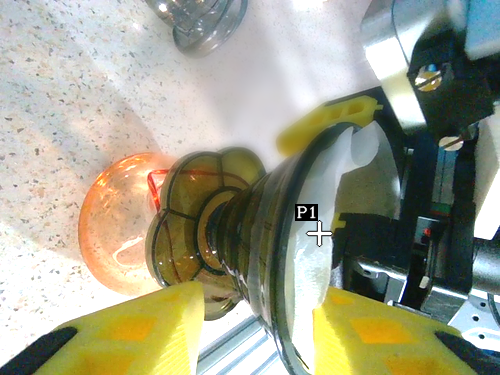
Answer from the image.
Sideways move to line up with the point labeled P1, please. right 0.02 meters
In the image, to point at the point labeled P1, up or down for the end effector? up
